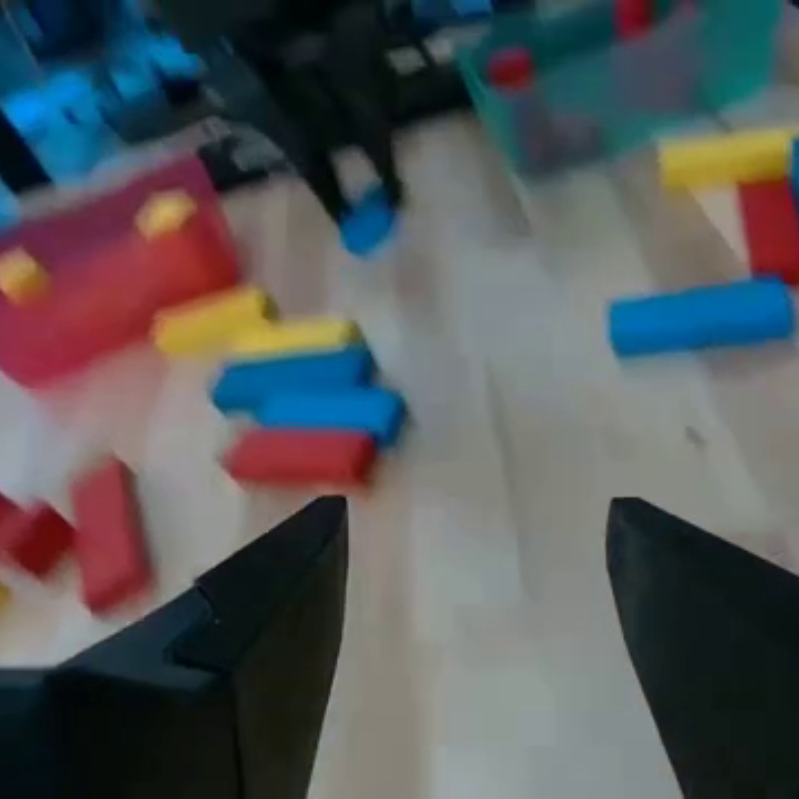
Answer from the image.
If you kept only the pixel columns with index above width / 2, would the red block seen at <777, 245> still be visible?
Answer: yes
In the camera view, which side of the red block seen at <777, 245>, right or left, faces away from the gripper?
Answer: right
